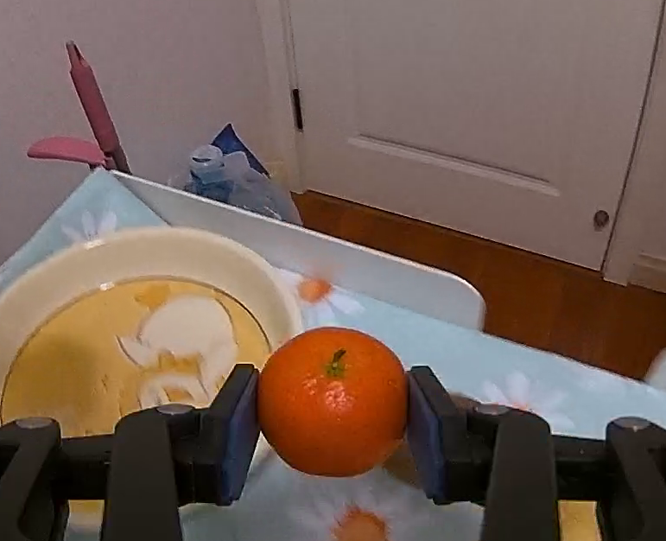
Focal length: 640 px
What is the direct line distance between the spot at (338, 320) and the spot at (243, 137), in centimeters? 115 centimeters
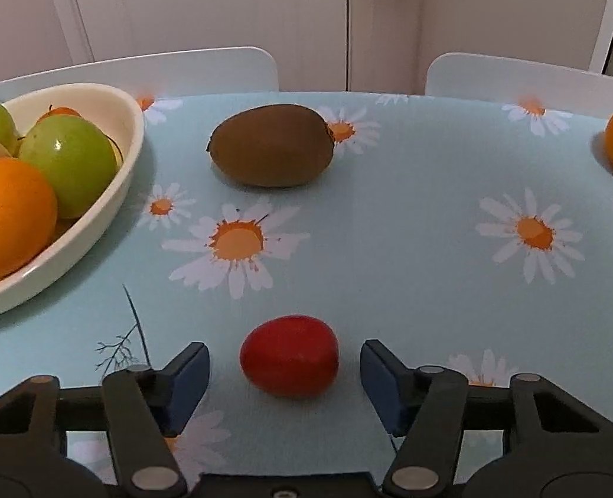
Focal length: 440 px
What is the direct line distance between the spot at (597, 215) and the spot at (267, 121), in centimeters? 20 centimeters
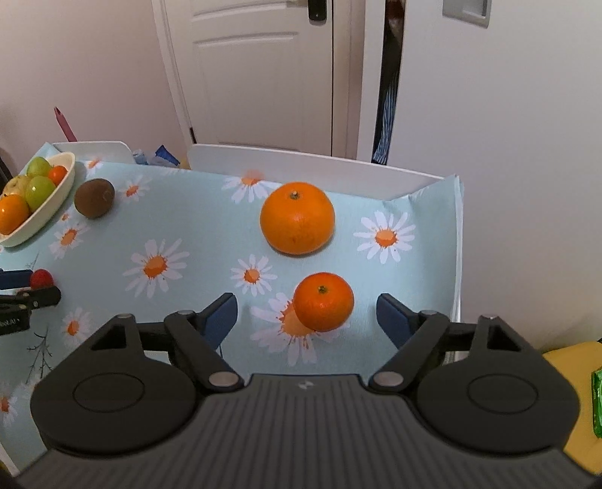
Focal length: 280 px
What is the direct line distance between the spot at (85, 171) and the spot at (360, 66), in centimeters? 96 centimeters
